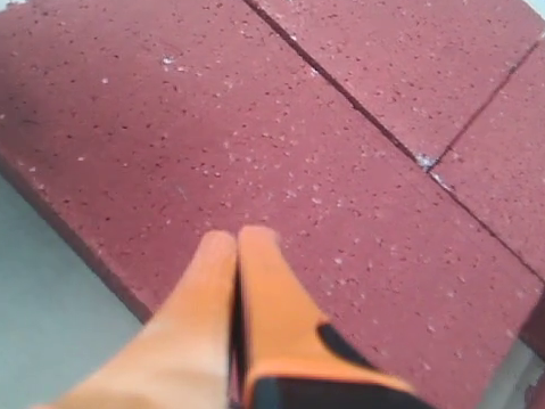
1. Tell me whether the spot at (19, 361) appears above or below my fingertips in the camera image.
below
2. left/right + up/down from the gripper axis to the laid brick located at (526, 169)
right: 12.7 centimetres, down: 3.5 centimetres
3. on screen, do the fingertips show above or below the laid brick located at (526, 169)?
below
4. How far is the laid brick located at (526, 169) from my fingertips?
around 18.1 centimetres
